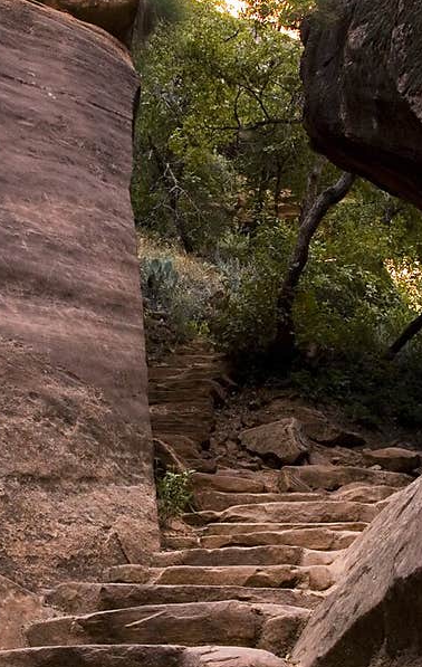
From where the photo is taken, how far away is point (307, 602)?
4776mm

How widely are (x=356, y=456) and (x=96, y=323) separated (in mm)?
4228

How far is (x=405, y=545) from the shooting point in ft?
11.5

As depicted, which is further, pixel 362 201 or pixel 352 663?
pixel 362 201

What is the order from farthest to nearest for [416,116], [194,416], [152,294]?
[152,294], [194,416], [416,116]

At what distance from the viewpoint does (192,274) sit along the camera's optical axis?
1289cm

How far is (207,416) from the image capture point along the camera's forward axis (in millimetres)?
10883

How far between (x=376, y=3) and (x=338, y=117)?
2.85ft

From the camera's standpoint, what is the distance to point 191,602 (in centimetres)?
504

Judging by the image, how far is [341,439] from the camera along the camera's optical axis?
11.2 m

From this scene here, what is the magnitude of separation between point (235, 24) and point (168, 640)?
36.6 ft

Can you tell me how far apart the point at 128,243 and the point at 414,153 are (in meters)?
2.24

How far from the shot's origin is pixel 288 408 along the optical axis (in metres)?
11.7

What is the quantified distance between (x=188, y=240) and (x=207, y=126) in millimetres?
1434

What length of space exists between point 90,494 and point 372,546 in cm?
241

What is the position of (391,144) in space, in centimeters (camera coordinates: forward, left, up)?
(884, -128, 133)

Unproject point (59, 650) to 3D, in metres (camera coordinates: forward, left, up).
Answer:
(4.38, 0.55, -1.15)

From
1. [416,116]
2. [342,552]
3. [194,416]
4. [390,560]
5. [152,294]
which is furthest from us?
[152,294]

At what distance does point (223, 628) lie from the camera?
4.51 metres

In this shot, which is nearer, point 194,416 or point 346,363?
point 194,416

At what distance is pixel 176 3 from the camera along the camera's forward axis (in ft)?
44.9

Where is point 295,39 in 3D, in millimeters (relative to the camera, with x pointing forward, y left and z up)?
(14657, -982, 3416)

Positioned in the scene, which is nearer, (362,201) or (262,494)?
(262,494)
